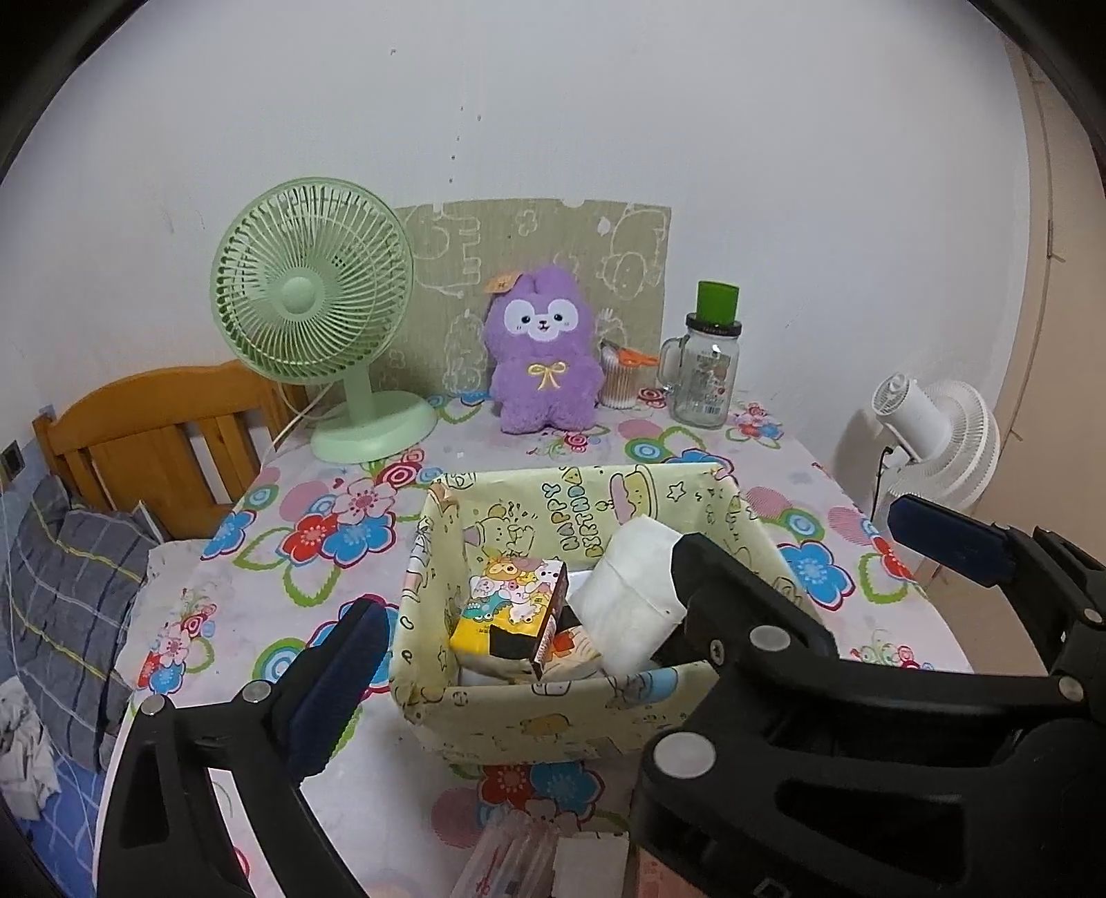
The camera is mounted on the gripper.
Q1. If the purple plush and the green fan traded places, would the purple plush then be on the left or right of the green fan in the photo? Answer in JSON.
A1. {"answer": "left"}

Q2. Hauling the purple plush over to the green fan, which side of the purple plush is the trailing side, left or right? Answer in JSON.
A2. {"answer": "right"}

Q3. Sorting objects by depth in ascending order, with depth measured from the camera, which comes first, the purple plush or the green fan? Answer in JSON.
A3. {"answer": "the green fan"}

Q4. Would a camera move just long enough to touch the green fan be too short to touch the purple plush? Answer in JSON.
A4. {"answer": "yes"}

